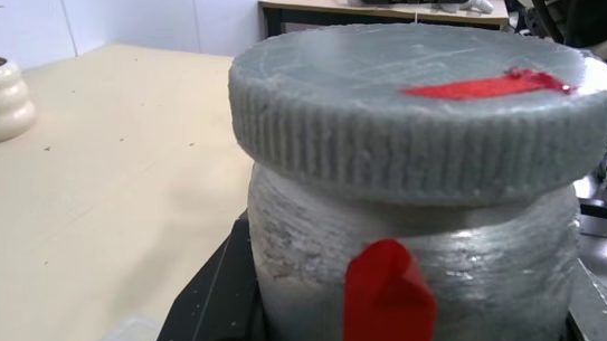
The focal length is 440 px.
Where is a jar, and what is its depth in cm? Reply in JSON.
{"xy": [506, 278], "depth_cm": 5.6}
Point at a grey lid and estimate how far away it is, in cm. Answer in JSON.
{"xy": [392, 147], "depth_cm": 5.4}
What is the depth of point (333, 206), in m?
0.056
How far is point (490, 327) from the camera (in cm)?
5.6
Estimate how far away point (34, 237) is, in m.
0.365
